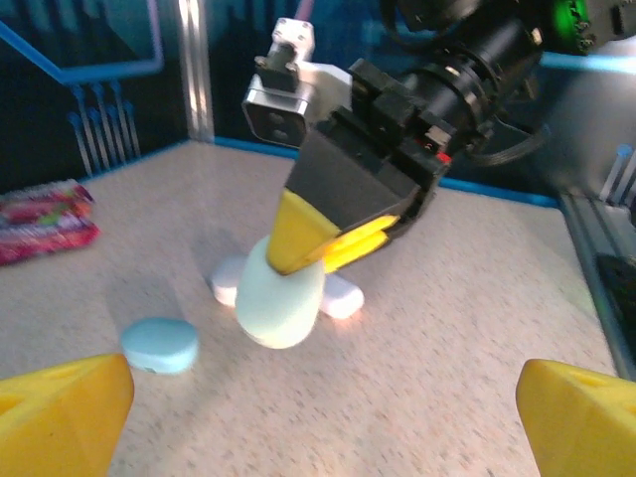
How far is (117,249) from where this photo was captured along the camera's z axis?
1.456 feet

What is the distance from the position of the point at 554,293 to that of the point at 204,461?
1.230ft

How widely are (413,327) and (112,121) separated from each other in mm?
617

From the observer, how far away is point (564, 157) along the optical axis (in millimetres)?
634

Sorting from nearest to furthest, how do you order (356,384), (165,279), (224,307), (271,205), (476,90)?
1. (476,90)
2. (356,384)
3. (224,307)
4. (165,279)
5. (271,205)

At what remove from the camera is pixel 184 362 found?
0.947 ft

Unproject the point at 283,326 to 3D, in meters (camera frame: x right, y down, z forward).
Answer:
(-0.016, 0.041, 0.181)

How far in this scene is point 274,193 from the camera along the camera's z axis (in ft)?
1.976

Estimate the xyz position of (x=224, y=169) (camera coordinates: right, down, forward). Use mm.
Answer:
(-166, -121, 682)

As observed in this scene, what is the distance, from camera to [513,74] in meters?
0.219

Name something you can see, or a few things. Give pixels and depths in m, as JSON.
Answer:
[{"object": "light-blue rounded case", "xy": [160, 345], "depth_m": 0.290}]

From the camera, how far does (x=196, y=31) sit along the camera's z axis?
760 mm

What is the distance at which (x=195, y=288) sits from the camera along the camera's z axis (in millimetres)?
390

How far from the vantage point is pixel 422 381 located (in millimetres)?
304

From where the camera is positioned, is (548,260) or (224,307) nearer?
(224,307)

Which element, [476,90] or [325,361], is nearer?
[476,90]

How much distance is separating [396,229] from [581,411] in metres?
0.156

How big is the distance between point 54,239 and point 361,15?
1.893ft
